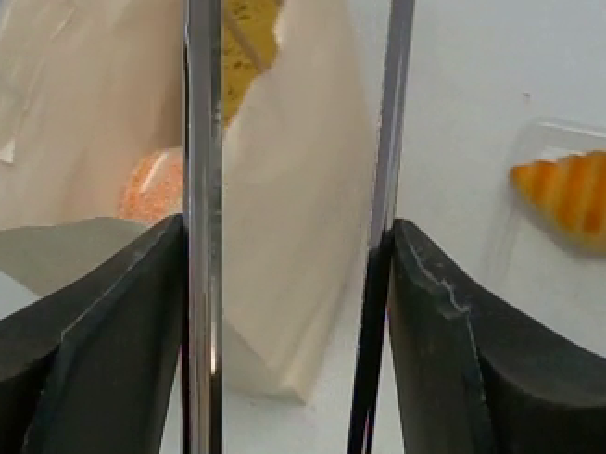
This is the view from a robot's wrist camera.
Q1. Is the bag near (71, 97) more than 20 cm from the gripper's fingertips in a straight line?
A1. Yep

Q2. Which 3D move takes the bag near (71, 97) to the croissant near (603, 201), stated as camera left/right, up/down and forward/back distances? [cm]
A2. 36.6 cm to the right, 7.0 cm down, 7.8 cm forward

